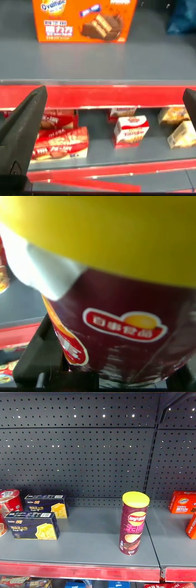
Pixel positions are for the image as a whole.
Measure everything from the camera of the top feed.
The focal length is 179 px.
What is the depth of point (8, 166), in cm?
7.1
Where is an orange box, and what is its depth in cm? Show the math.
Location: (85, 20)
Opposite edges: (35, 21), (131, 21)
Size in pixels = 131 − 35 = 96 px
True size ≈ 16.2 cm
Depth = focal length × true size / size in pixels = 179 × 16.2 / 96 = 30.2 cm
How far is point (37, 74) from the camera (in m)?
0.264
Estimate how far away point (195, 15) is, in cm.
37.4
